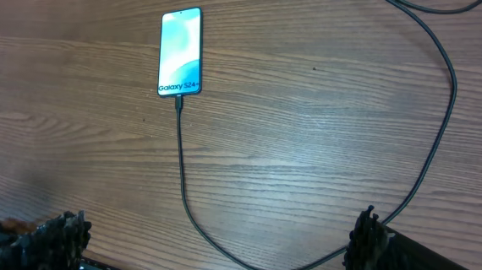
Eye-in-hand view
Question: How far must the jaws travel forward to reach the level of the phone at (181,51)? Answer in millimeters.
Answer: 403mm

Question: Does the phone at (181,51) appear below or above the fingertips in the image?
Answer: above

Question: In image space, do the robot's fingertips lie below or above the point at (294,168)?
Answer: below

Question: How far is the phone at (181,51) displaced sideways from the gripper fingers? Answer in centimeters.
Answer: left by 7.0cm

